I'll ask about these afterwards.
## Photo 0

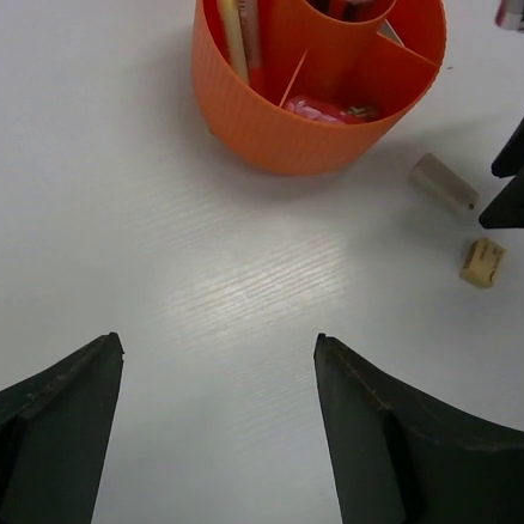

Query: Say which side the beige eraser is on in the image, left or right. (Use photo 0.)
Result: Right.
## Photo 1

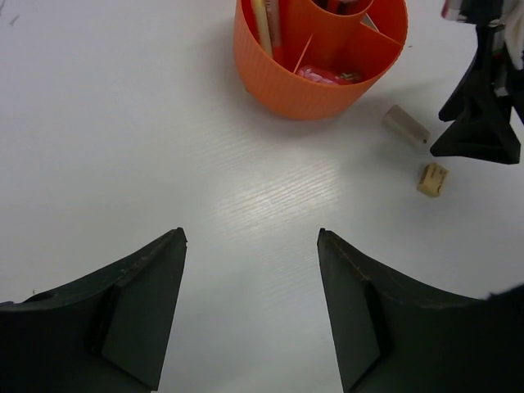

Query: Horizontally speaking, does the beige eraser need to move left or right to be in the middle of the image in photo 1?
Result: Left.
